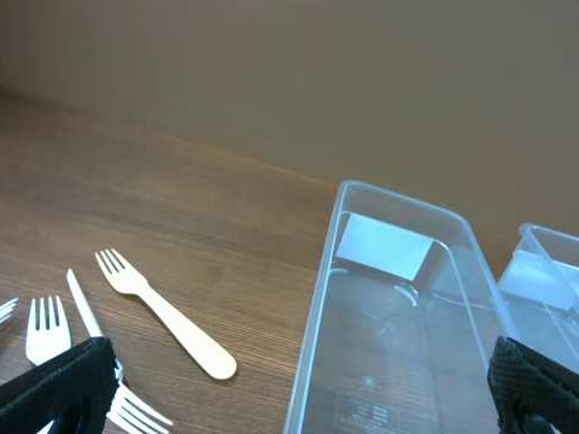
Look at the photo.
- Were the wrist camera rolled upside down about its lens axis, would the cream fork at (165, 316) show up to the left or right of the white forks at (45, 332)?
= left
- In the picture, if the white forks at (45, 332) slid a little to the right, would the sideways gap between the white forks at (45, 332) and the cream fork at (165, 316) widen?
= no
